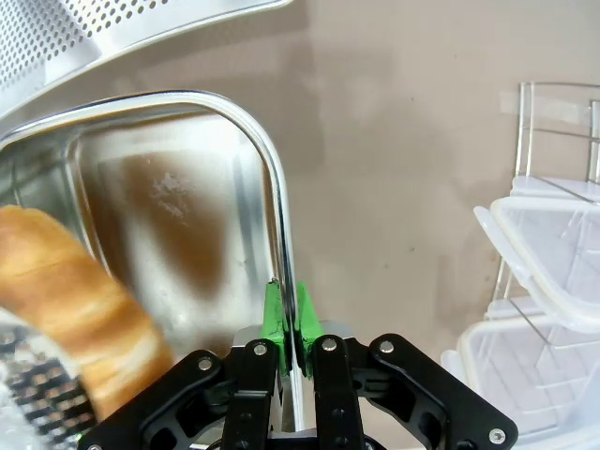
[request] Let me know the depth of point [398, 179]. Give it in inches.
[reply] 10.4 inches
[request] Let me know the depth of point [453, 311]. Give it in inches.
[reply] 11.8 inches
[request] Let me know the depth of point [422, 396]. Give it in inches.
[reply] 3.3 inches
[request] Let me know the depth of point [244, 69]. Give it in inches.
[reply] 9.6 inches
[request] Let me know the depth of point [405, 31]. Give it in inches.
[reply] 8.7 inches
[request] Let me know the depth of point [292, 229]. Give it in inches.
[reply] 11.2 inches
